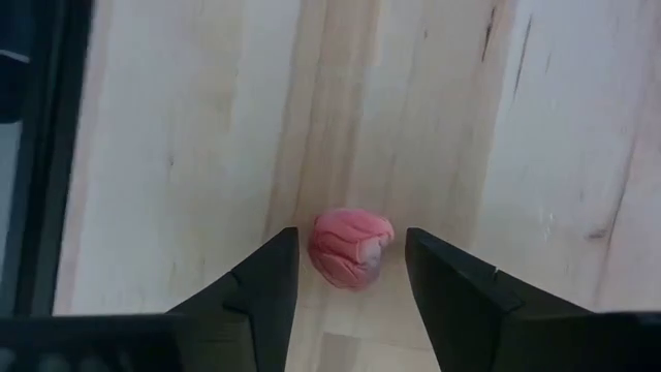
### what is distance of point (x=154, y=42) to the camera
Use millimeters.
around 112 millimeters

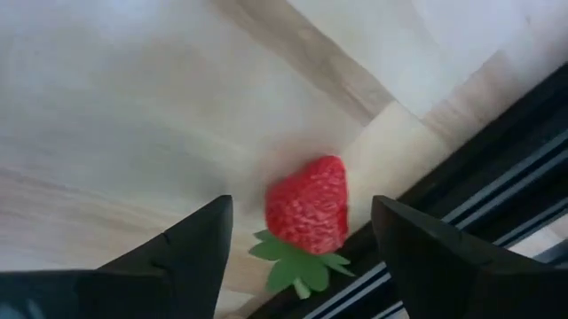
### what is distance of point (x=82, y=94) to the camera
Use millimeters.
around 78 millimeters

